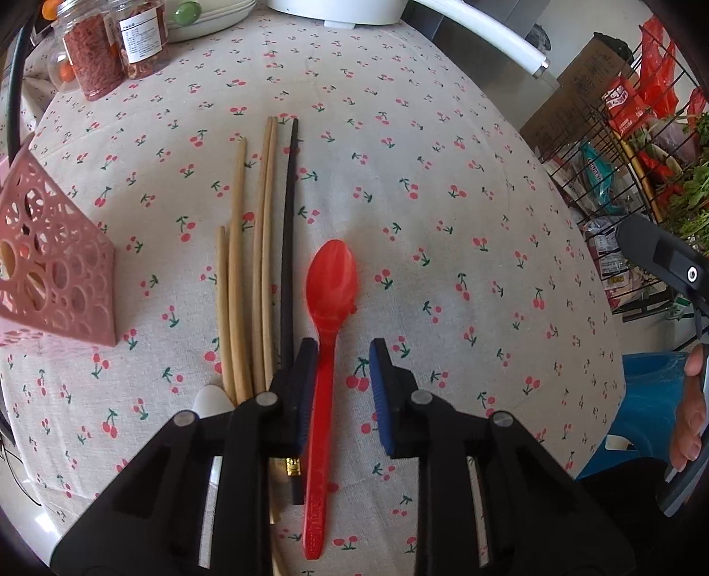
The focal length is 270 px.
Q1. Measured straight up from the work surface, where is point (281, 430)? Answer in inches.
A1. It's 2.3 inches up.

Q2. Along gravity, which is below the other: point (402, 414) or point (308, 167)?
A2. Point (308, 167) is lower.

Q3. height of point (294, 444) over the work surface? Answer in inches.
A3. It's 2.4 inches up.

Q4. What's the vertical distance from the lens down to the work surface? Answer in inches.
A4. It's 5.5 inches up.

